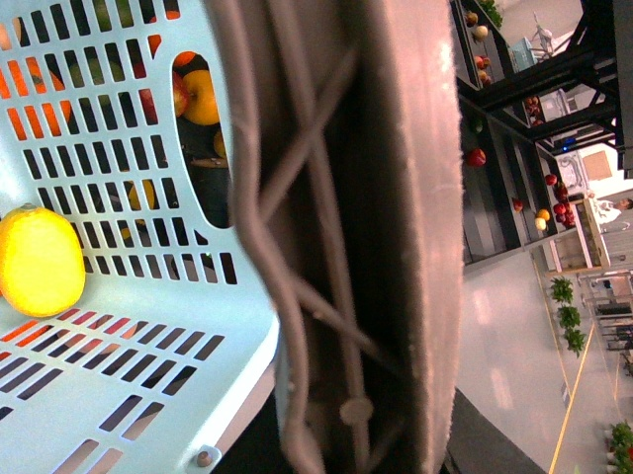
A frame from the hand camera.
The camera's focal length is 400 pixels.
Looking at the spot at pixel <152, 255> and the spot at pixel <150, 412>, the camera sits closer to the spot at pixel <150, 412>.
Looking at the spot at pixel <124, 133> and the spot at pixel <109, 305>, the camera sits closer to the spot at pixel <124, 133>.
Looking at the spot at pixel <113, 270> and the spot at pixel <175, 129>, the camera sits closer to the spot at pixel <175, 129>.
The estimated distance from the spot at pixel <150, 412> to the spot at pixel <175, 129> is 16.4 cm.
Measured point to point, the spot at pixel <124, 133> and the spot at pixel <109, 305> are 12.6 cm apart.
